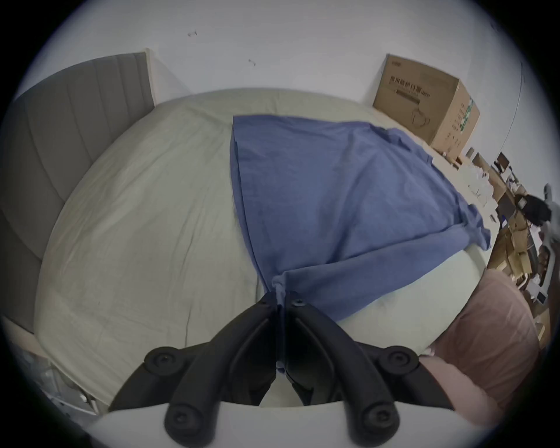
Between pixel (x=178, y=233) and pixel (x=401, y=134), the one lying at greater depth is pixel (x=401, y=134).
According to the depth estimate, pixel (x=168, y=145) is 0.270m from the camera.
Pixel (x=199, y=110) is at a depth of 0.427m.
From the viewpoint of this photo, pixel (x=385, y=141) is 0.383m away.
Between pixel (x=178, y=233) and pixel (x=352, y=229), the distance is 0.192m.
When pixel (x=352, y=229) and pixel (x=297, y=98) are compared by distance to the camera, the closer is pixel (x=352, y=229).
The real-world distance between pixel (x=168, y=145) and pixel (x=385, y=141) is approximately 0.558m.
